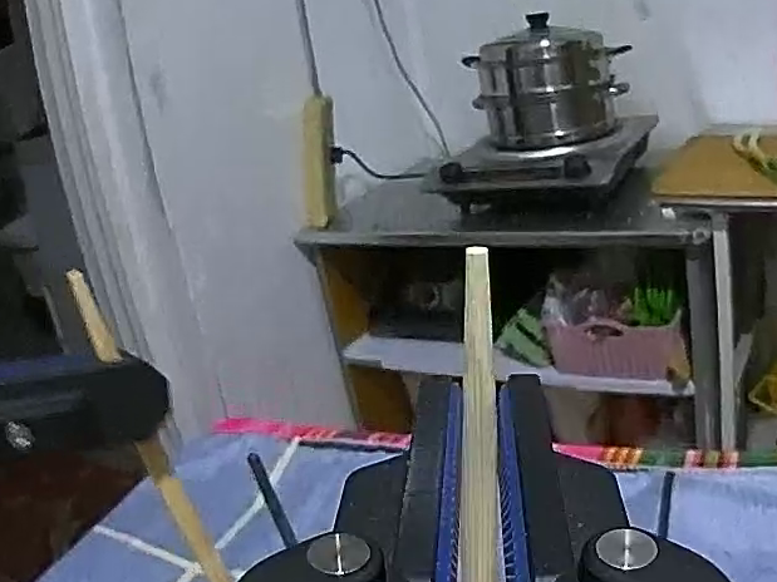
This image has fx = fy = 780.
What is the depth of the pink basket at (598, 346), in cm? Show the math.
Real size ≈ 22.9 cm
Opposite edges: (549, 345), (688, 353)
Apparent size = √((688 − 549)² + (353 − 345)²) = 139 px
Depth = focal length × real size ÷ apparent size = 780 × 22.9 ÷ 139 = 128.5 cm
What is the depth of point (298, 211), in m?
1.39
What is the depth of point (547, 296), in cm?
130.8
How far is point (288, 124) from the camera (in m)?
1.36
